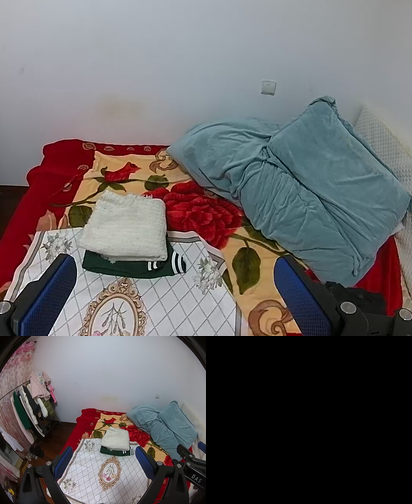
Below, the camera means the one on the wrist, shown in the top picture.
<question>For the flower medallion @ x=113, y=330 and the spot at pixel x=119, y=286, whose distance to the camera is larger?</question>
<answer>spot at pixel x=119, y=286</answer>
<question>Is it the case that the spot at pixel x=263, y=201 is closer to the camera than the spot at pixel x=174, y=311?</question>
<answer>no</answer>
<question>camera to the spot at pixel x=57, y=245 distance pls
[cm] Just the number.</question>
<answer>95.3</answer>
<question>Is the distance from the camera to the spot at pixel x=174, y=293 greater than the distance to the spot at pixel x=187, y=250?</question>
<answer>no</answer>
<question>I'd like the distance from the camera to the dark garment @ x=355, y=294. [cm] Just the number.</question>
<answer>100.4</answer>
<question>How far off is the spot at pixel x=292, y=209 from whoever took this picture? [cm] Just the number.</question>
<answer>98.5</answer>
